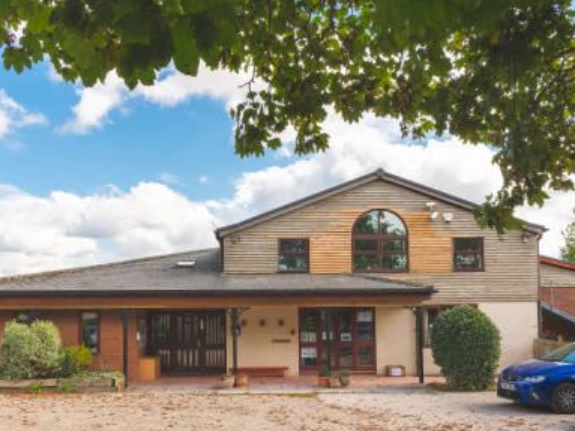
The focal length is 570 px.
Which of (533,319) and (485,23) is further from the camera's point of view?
(533,319)

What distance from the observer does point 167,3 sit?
3.68 metres

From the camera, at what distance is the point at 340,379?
1588 centimetres

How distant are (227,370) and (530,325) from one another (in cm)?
1033

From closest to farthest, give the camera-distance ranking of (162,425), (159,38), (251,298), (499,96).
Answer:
1. (159,38)
2. (499,96)
3. (162,425)
4. (251,298)

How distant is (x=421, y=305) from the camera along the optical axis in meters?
17.1

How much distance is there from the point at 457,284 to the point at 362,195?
4.41 metres

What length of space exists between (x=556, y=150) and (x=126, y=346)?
43.1ft

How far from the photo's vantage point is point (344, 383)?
51.9ft

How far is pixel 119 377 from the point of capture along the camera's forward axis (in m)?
15.3

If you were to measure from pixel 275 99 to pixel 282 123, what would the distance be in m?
0.27

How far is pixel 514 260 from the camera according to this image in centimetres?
1949

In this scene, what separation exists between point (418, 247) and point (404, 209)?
1.37 metres

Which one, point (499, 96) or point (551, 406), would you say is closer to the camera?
point (499, 96)

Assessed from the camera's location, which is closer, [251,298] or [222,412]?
[222,412]

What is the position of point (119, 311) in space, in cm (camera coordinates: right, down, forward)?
(-523, 299, 1736)

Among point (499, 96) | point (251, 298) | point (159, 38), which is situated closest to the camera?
point (159, 38)

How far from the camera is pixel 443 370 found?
1523cm

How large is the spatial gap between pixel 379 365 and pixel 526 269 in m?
6.06

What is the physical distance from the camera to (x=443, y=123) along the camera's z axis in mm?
6574

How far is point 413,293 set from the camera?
55.1ft

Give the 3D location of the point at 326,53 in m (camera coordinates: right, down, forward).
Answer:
(0.40, -1.67, 5.91)

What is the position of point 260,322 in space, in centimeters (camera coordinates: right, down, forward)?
(-90, 353, 1859)
